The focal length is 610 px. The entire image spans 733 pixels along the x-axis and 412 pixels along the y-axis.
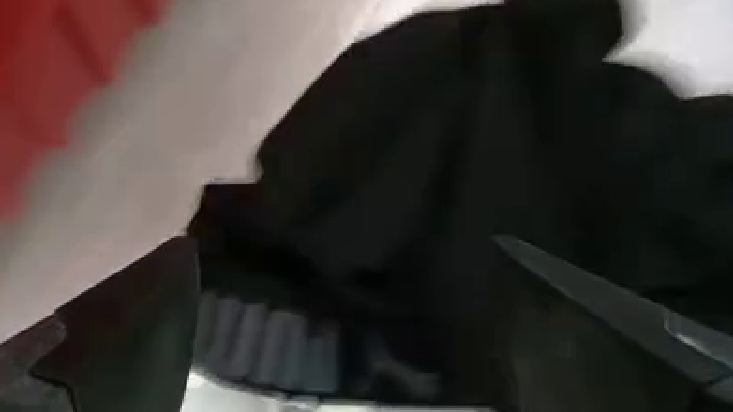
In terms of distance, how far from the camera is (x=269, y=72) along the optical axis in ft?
0.855

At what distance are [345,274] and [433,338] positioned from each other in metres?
0.037

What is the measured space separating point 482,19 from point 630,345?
0.586 ft

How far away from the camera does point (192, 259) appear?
0.313ft

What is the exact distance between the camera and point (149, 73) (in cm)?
25.2

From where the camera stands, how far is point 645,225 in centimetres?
23.0

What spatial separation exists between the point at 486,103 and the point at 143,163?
13.7cm

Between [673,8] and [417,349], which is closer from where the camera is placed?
[417,349]

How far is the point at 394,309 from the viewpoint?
0.688 feet

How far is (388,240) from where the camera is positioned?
206 millimetres

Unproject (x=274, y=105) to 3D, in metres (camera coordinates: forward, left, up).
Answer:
(0.257, 0.040, 0.043)

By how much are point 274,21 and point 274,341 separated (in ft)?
0.477

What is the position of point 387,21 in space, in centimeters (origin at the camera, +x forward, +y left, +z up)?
(27.7, -0.9, 8.5)

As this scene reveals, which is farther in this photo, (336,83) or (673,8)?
(673,8)

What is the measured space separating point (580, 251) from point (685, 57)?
0.424 feet

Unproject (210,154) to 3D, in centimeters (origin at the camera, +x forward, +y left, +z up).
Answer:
(24.7, 6.5, 2.1)

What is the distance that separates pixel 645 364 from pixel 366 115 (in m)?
0.153

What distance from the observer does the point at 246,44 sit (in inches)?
10.35

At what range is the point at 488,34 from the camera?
0.227 m

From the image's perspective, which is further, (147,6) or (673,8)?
(673,8)

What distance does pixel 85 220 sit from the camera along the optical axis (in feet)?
0.761
